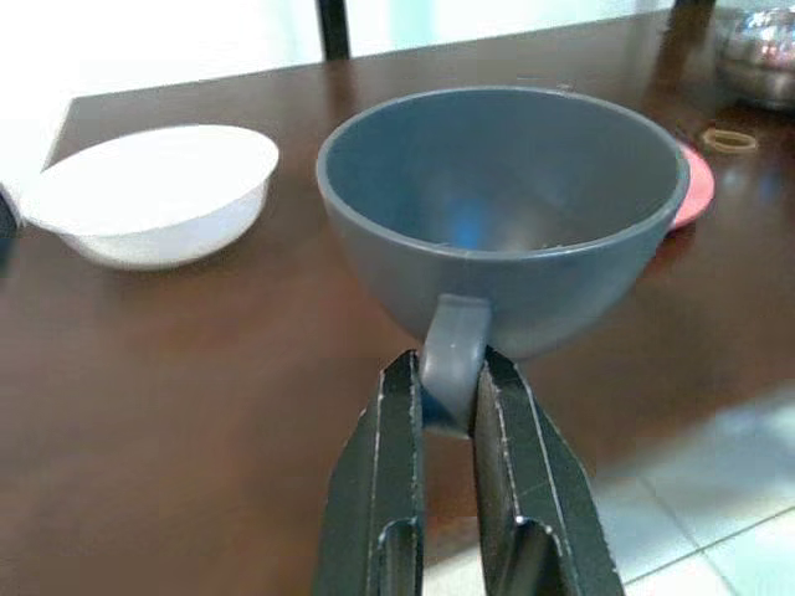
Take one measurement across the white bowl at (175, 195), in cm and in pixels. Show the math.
Real size ≈ 13.6 cm
Opposite edges: (28, 220), (268, 180)
Size in pixels = √((268 - 28)² + (220 - 180)²) = 243 px
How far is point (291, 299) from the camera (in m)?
0.29
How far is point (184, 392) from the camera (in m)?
0.23
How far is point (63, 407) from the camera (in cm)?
22.8
